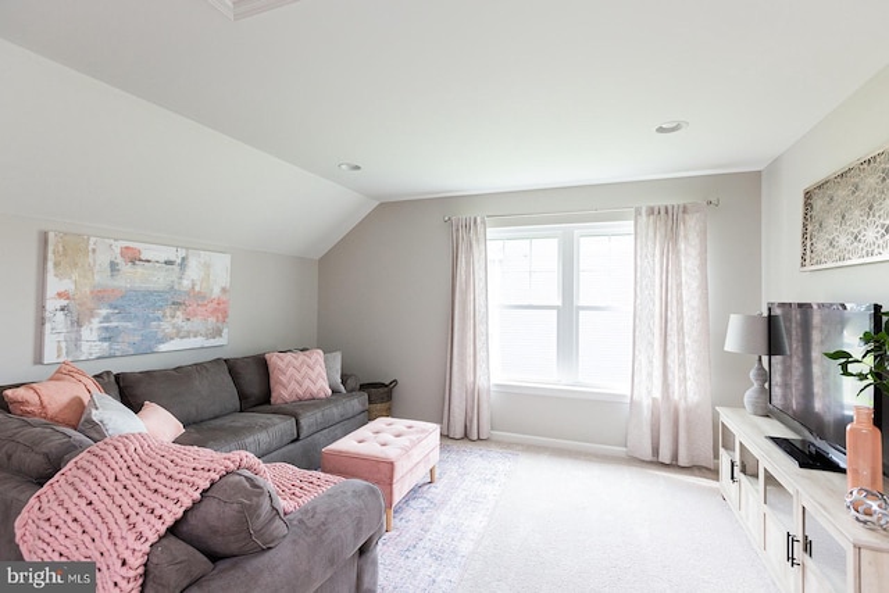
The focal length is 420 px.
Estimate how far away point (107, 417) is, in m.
2.00
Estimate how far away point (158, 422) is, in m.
2.53
